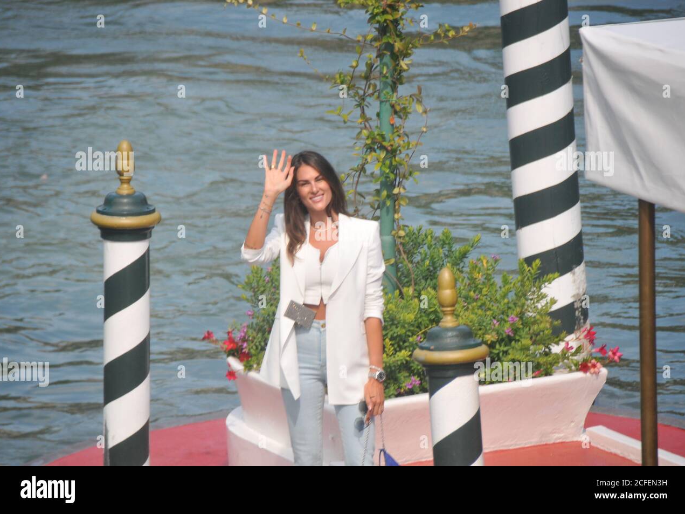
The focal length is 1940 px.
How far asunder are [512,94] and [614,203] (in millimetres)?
14947

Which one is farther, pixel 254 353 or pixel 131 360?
pixel 254 353

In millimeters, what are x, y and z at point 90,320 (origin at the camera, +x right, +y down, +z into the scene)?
(-2375, 595, 18314)

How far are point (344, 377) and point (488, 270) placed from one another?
2918mm

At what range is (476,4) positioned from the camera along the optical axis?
39561 mm

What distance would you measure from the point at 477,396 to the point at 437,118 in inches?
1015

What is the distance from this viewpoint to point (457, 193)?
2622 centimetres

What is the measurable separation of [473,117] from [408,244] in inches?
829

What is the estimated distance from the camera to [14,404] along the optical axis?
1407cm

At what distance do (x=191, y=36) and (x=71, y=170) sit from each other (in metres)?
10.1

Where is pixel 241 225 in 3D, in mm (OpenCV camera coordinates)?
(-1289, -404, 24688)

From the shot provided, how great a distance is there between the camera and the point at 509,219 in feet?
78.7

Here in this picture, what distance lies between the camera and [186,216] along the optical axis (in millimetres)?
24955

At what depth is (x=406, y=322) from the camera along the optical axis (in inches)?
389

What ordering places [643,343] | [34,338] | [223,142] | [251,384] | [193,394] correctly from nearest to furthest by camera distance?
[643,343] < [251,384] < [193,394] < [34,338] < [223,142]

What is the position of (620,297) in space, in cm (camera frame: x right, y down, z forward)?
(270, 40, 1884)

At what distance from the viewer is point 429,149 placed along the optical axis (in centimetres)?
2964

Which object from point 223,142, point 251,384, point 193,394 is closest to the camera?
point 251,384

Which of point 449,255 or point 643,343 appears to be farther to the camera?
point 449,255

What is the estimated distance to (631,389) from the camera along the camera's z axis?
14.1m

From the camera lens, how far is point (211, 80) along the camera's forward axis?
34.1 meters

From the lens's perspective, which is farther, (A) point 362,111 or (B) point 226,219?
(B) point 226,219

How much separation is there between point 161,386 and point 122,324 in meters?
7.61
